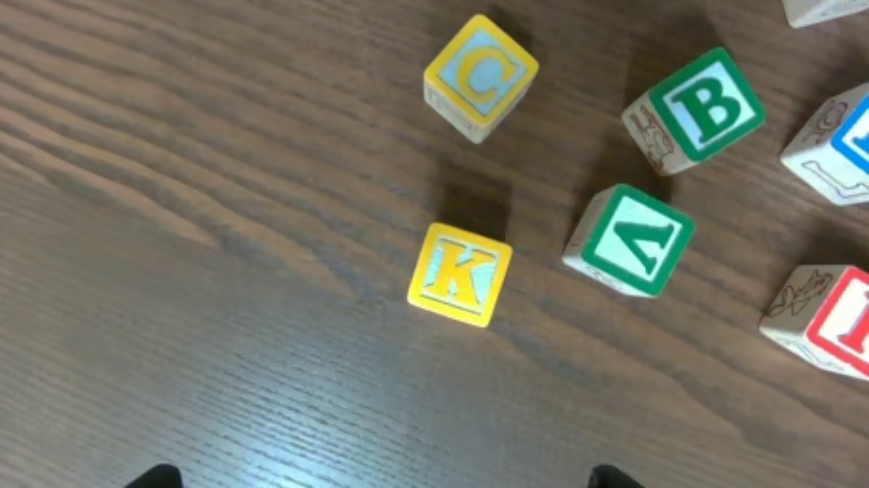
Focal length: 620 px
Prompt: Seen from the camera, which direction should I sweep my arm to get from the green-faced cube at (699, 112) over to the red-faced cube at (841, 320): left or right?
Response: Right

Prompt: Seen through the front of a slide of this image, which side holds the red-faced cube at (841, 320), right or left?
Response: Right

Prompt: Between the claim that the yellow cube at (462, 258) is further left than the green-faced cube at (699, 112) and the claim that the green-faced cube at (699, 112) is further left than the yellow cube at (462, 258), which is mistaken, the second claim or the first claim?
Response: The second claim

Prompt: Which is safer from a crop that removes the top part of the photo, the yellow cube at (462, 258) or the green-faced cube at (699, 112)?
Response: The yellow cube

